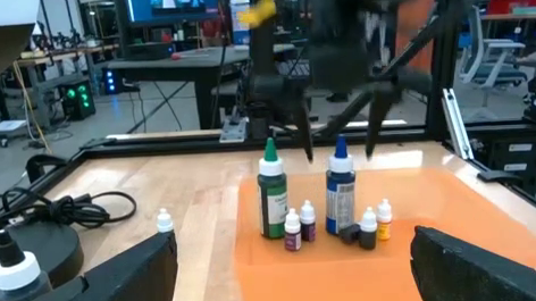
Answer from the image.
Q: left or right of the gripper, the blue-topped bottle near (341, 175)?
A: right
Q: Along the gripper's pointing direction, would the blue-topped bottle near (341, 175) lie beyond a 10 centimeters advance? (yes/no)
A: yes
Q: tool tip to the small dark food coloring bottle near (21, 278), distance please
A: 22.1 centimeters
